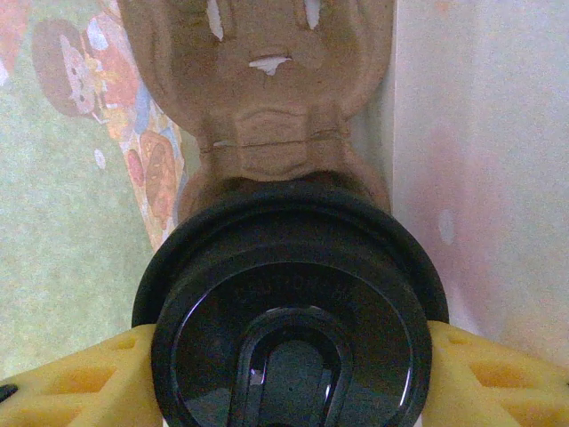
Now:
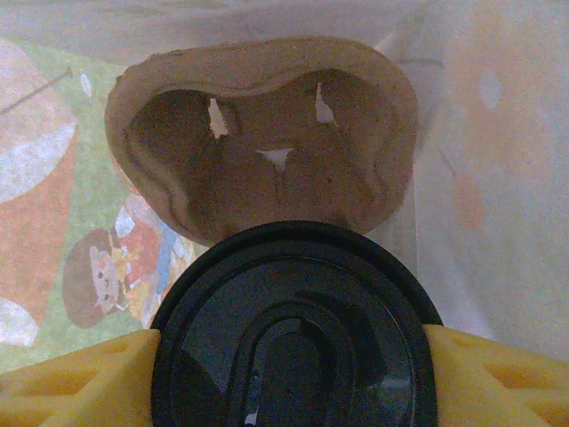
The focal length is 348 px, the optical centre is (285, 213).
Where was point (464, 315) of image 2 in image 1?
hidden
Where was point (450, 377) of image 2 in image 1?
on the gripper
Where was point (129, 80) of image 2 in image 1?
out of view
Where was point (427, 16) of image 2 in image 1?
out of view
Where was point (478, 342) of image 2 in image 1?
on the gripper
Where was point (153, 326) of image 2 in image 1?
on the gripper
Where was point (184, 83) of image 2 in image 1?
out of view
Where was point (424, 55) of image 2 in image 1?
out of view
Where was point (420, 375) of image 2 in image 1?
on the gripper
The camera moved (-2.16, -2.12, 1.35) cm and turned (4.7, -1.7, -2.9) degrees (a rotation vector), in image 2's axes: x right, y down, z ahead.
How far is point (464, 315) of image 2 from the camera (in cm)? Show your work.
Match in image 1: hidden, so can't triangulate
Depth by eye: about 19.9 cm
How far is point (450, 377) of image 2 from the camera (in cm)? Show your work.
Match in image 1: it moves with the camera, so can't triangulate
Depth by eye: about 7.2 cm
